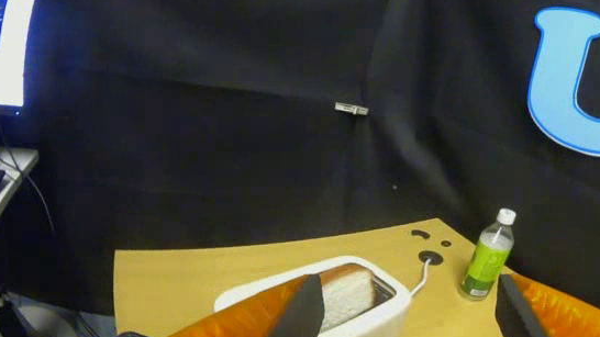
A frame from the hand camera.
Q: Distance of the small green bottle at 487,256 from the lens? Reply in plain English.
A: Close to 52.8cm.
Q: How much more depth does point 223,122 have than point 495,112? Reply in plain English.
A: Something like 22.7cm.
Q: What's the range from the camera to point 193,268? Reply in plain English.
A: About 61.2cm.
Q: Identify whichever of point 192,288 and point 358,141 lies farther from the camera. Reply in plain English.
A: Point 358,141 is deeper.
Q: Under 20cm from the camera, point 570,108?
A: Nope.
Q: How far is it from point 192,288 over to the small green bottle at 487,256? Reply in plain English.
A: Roughly 49.8cm.
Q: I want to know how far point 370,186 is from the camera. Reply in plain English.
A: About 108.4cm from the camera.
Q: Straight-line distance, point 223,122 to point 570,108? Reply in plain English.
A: About 81.5cm, straight-line.
